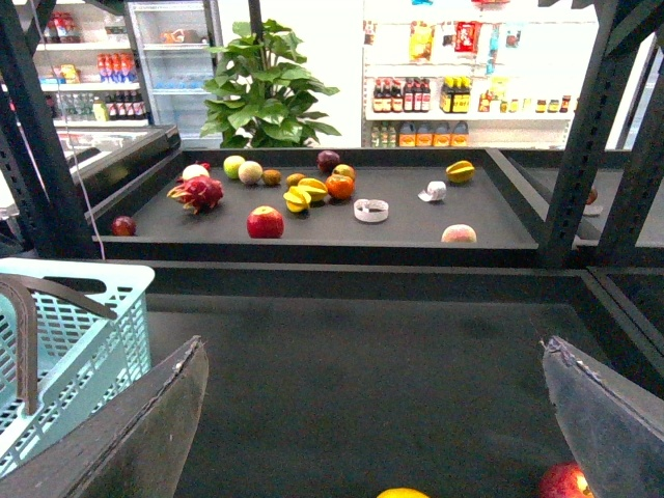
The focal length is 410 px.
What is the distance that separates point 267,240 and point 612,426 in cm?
89.0

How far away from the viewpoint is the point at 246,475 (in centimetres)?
52.8

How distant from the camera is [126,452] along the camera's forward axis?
0.220 ft

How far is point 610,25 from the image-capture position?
1.964 feet

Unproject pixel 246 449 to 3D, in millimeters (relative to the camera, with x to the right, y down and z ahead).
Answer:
(-117, 266, 558)

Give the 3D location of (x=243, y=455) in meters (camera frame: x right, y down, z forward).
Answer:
(-0.120, 0.271, 0.551)

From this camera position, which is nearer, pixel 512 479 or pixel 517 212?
pixel 512 479

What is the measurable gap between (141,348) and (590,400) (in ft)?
2.015

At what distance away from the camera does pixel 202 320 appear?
0.788 meters

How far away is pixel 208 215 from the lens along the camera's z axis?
1.199 meters

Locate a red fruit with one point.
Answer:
(565,483)

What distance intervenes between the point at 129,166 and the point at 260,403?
984mm

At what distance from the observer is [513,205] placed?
1.161m

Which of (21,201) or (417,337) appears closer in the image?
(417,337)

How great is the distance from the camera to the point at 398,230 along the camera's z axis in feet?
3.548

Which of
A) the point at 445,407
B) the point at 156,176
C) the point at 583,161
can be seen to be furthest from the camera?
the point at 156,176

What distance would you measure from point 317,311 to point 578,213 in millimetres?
520

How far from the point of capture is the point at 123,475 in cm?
6.7
